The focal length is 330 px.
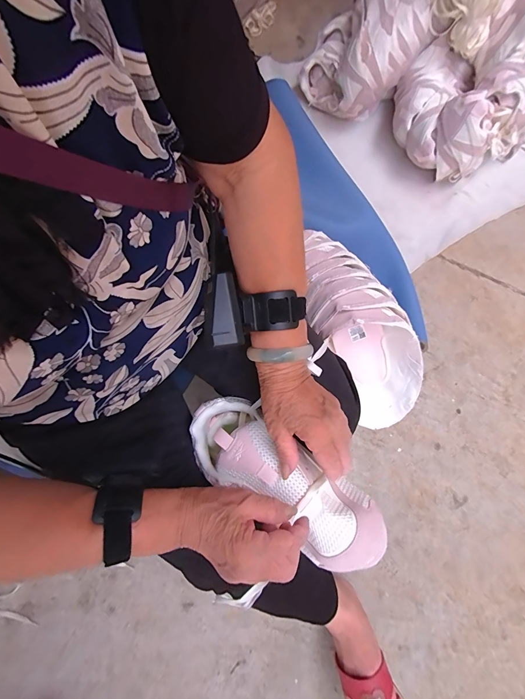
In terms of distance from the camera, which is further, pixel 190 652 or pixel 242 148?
pixel 190 652

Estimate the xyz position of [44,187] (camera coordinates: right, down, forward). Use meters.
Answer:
(-0.114, -0.085, 0.170)

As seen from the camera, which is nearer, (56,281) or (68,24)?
(68,24)

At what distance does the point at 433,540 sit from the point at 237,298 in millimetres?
680

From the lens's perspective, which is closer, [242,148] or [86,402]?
[242,148]

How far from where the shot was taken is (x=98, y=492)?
0.882ft

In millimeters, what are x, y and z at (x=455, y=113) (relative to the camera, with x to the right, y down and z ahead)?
(442, -541, 745)

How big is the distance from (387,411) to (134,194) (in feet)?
1.655

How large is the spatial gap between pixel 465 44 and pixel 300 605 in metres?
1.228

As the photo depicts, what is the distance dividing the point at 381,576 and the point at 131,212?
2.516 ft

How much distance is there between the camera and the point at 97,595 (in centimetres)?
64.2

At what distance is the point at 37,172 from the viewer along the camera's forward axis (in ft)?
0.539

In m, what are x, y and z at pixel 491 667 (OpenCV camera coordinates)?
(0.424, 0.589, 0.603)

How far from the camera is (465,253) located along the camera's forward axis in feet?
2.733

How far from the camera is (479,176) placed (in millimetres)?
899

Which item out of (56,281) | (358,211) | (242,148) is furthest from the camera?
(358,211)

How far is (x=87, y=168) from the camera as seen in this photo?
0.178 m

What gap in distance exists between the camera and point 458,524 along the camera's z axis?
674 mm

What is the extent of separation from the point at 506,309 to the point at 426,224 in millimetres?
290

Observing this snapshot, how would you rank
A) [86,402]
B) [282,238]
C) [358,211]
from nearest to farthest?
[282,238] → [86,402] → [358,211]

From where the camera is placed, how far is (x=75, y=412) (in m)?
0.325

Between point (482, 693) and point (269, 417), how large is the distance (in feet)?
2.425

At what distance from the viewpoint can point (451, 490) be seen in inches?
27.09
